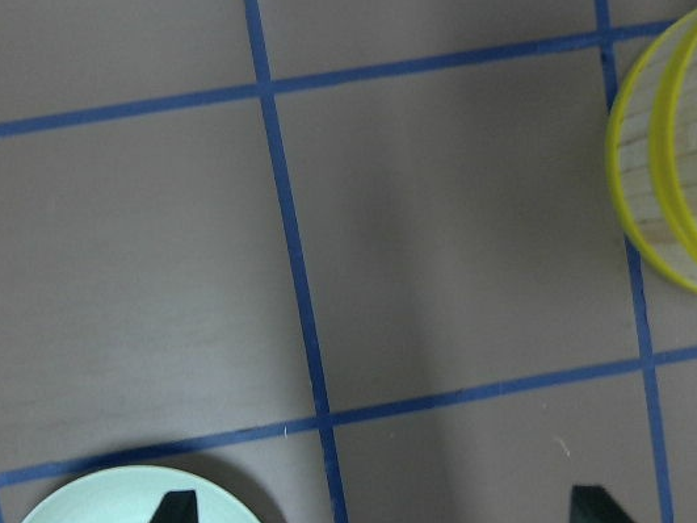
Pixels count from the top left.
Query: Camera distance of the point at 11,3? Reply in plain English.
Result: Approximately 0.412 meters.
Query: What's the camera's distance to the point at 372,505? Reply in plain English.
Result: That's 0.440 meters.
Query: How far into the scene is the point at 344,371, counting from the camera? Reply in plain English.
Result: It's 0.436 meters away.
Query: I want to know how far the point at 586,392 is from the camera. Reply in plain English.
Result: Roughly 0.450 meters from the viewpoint.
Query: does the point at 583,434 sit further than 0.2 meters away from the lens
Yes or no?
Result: yes
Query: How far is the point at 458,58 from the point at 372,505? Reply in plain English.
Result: The distance is about 0.328 meters.
